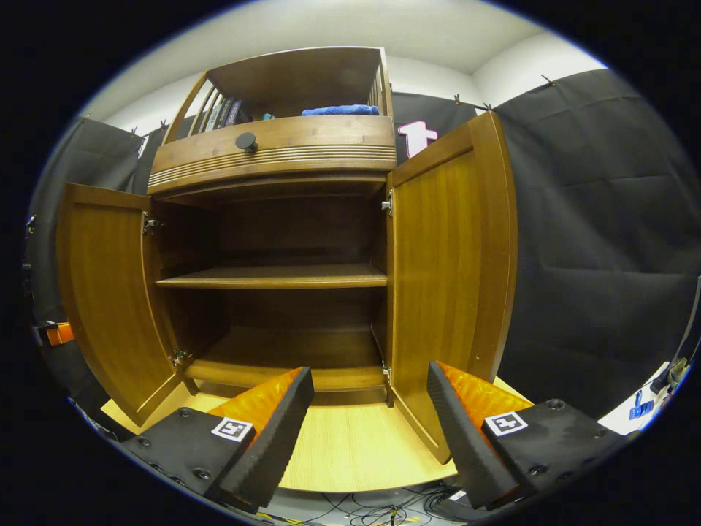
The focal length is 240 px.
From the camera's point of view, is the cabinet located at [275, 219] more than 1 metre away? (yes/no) No
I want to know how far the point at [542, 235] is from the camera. 77.9 centimetres from the camera.
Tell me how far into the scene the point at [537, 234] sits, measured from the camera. About 80.7 centimetres from the camera.
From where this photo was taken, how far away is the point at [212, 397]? Depth: 50.2 centimetres.
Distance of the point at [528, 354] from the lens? About 79.7 centimetres from the camera.
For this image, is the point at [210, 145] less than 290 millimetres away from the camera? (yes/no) No
